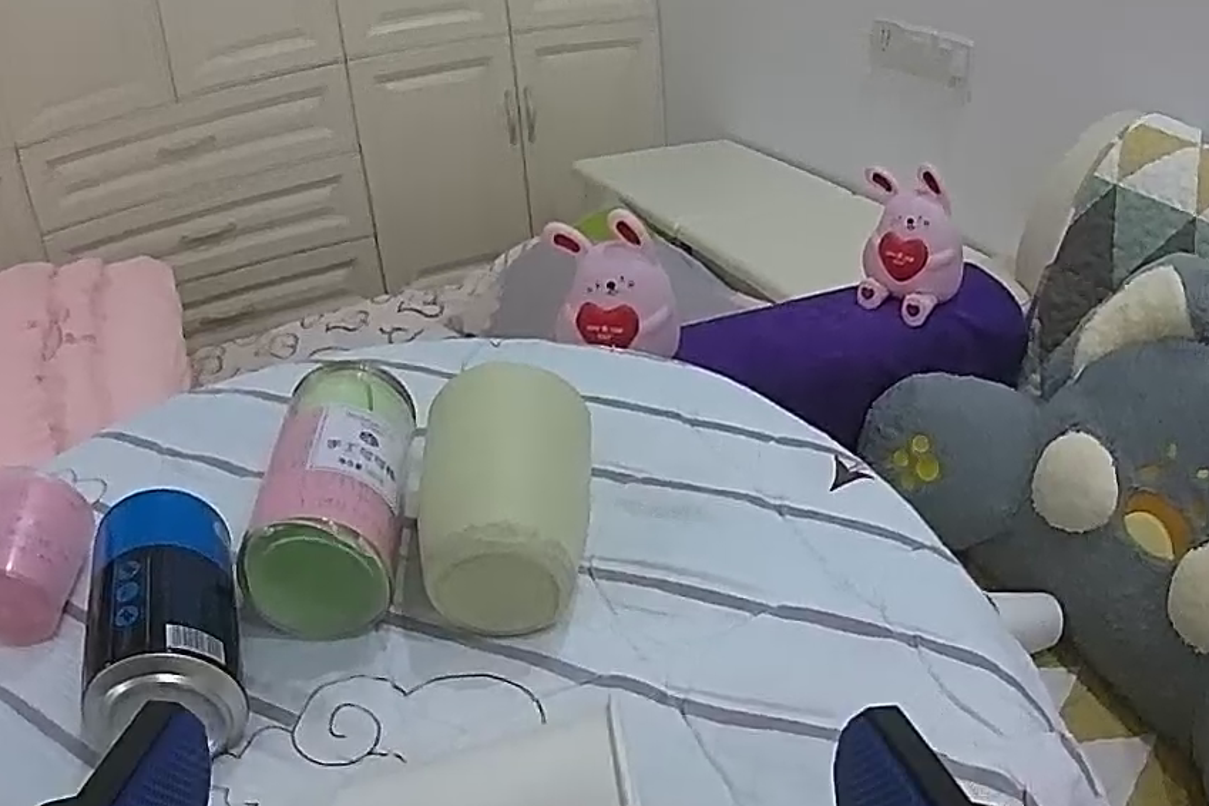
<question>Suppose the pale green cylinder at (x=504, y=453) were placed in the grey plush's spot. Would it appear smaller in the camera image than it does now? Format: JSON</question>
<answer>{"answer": "yes"}</answer>
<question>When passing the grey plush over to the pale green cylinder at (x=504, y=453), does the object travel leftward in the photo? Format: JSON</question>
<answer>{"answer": "yes"}</answer>
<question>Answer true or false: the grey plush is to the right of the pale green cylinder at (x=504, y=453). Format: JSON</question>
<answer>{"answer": "true"}</answer>
